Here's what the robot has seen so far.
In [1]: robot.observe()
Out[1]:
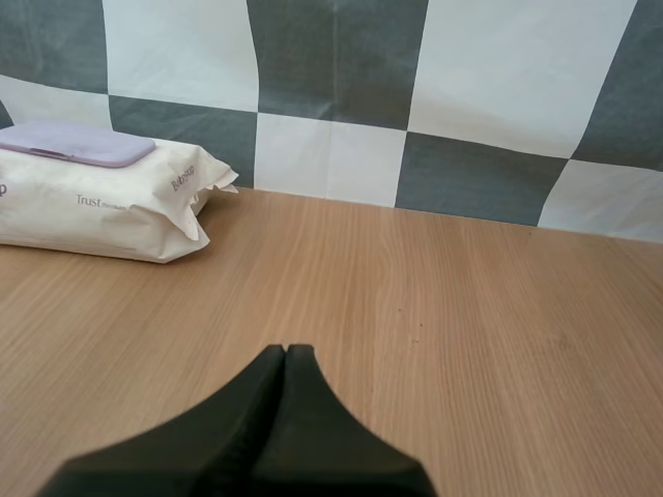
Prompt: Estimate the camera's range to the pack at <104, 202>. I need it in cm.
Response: Depth: 28.9 centimetres.

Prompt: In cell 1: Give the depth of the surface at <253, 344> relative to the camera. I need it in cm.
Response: It's 27.2 centimetres away.

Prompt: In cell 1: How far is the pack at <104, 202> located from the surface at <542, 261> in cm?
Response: It comes to 38.1 centimetres.

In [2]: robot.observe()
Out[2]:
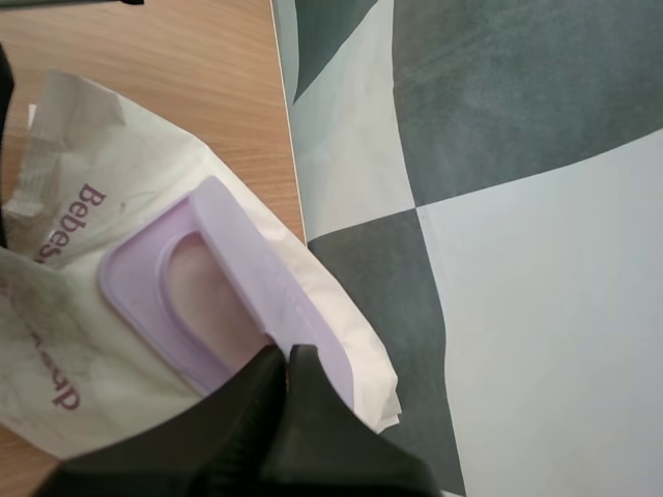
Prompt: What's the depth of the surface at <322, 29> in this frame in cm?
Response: Estimated at 28.3 centimetres.

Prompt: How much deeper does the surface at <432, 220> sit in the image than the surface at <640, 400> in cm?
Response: 6.6 centimetres more distance.

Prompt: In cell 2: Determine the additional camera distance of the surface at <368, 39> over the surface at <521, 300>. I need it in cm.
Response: By about 6.8 centimetres.

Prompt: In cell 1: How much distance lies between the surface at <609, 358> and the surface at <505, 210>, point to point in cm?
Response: Roughly 18.9 centimetres.

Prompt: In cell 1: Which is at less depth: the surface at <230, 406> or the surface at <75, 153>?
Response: Should be the surface at <230, 406>.

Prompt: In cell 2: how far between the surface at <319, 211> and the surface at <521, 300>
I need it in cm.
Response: approx 13.2 centimetres

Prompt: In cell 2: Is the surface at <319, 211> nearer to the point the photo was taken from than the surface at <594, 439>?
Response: no

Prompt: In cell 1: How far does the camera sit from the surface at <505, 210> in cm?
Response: About 43.1 centimetres from the camera.

